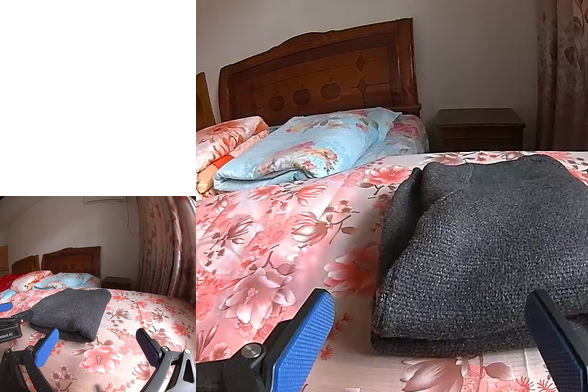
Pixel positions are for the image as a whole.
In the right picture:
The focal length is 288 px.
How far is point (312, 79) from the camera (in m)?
1.578
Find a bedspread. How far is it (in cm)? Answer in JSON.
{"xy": [239, 260], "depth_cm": 29.2}
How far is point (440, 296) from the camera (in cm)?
15.0
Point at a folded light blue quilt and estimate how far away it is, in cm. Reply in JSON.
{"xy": [304, 152], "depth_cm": 82.2}
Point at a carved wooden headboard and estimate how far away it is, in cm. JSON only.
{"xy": [323, 73], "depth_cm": 156.1}
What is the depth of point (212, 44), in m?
1.489
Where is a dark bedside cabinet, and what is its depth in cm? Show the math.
Pixel: (480, 129)
Opposite edges: (434, 130), (524, 129)
Span in the image = sqrt((524 - 434)^2 + (130 - 129)^2) = 90 px
Real span ≈ 48.2 cm
Distance = focal length * real span / span in the image = 288 * 48.2 / 90 = 154.2 cm
